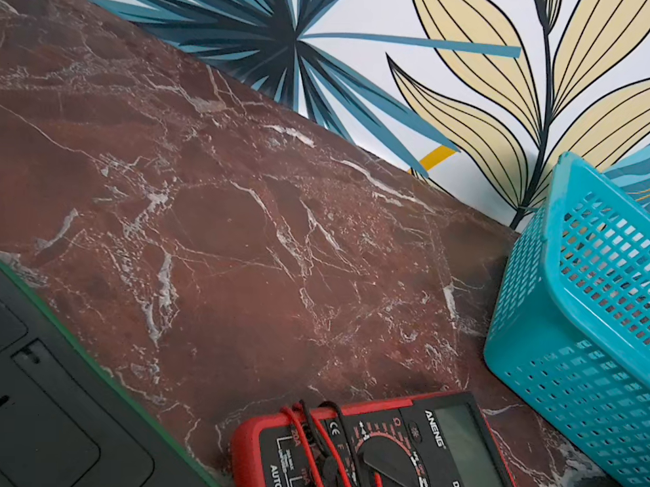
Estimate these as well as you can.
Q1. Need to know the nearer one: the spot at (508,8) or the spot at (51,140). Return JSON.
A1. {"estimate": "spot at (51,140)"}

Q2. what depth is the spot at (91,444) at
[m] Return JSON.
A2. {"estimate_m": 0.173}

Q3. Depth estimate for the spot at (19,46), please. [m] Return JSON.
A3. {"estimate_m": 0.344}

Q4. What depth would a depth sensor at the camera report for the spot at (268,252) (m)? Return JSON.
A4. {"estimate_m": 0.345}

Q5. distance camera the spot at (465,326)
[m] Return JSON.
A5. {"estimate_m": 0.411}

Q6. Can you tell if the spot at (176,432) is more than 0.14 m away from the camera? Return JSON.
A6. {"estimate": true}

